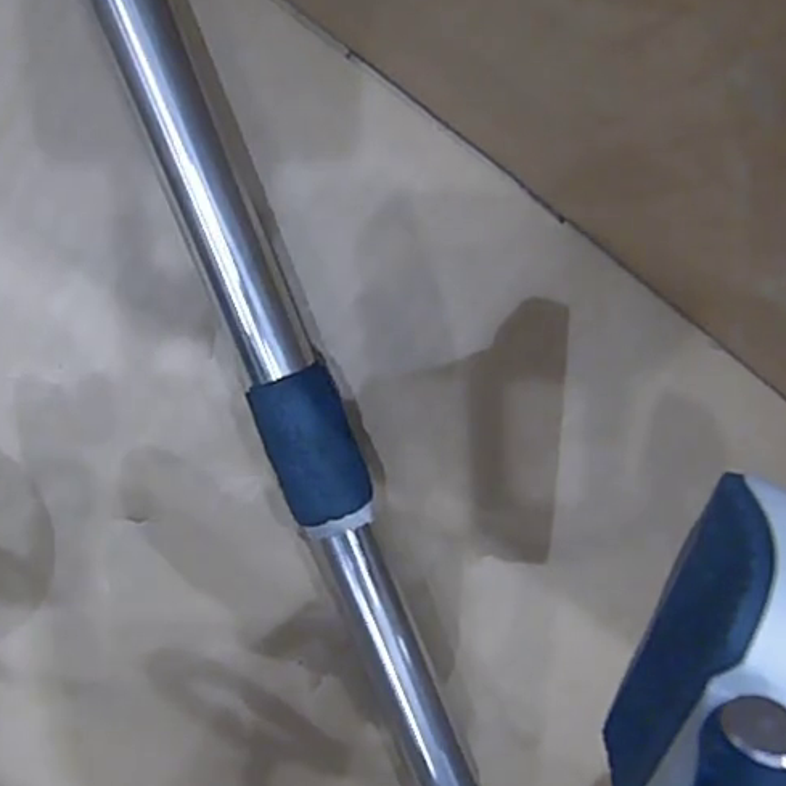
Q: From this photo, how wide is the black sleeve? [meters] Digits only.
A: 0.019
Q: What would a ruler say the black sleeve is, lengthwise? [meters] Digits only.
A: 0.035
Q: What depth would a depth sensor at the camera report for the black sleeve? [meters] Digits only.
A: 0.165
